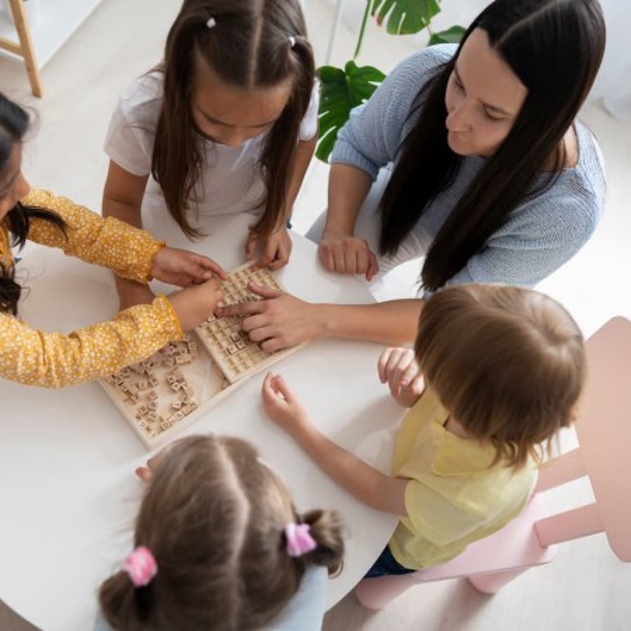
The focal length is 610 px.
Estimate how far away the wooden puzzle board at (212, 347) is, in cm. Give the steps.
Endpoints: (114, 405), (279, 285)
Physical size ≈ 27.9 cm
Size in pixels = √((279 − 114)² + (405 − 285)²) = 204 px
Depth = focal length × physical size / size in pixels = 610 × 27.9 / 204 = 83.4 cm
